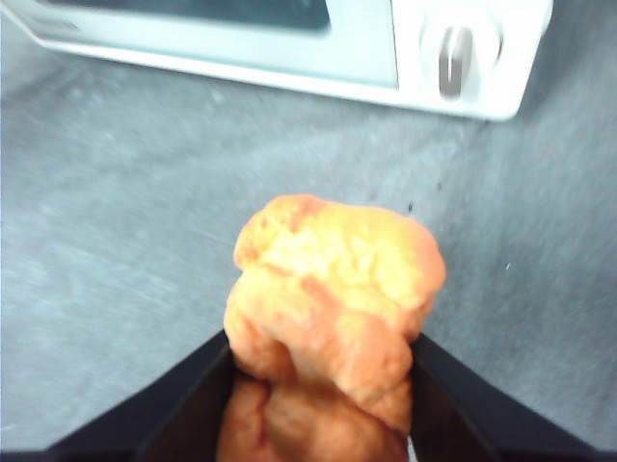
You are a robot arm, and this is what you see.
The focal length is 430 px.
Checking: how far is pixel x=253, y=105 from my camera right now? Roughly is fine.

321 mm

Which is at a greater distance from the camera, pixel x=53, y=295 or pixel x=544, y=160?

pixel x=53, y=295

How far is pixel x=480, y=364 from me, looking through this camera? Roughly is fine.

226 mm

